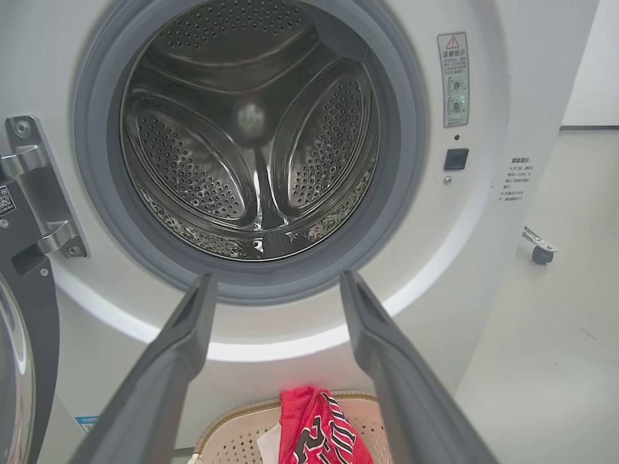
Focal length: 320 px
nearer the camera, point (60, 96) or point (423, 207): point (60, 96)
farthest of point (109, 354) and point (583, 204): point (583, 204)
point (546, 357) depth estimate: 69 centimeters
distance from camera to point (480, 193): 33 centimeters
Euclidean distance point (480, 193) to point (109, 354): 44 centimeters
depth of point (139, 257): 30 centimeters
